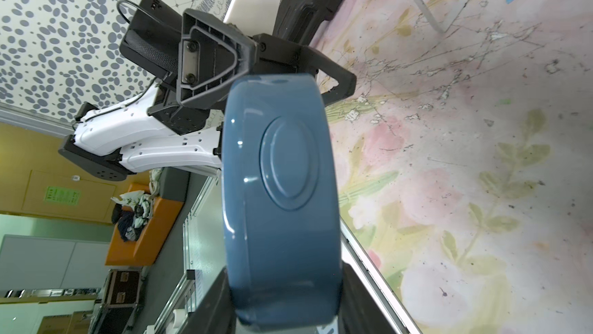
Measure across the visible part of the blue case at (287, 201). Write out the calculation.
Physical size: about 4.1 cm
Edge pixels: (223, 205), (337, 198)
Apparent size = sqrt((337 - 223)^2 + (205 - 198)^2) = 114 px
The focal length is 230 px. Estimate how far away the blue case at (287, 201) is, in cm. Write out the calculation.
Distance from the camera = focal length * physical size / apparent size = 230 * 4.1 / 114 = 8.3 cm
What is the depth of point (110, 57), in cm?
56.0
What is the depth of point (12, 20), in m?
0.47
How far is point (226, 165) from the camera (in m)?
0.08
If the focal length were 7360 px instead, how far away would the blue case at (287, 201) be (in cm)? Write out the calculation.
Distance from the camera = focal length * physical size / apparent size = 7360 * 4.1 / 114 = 264.7 cm
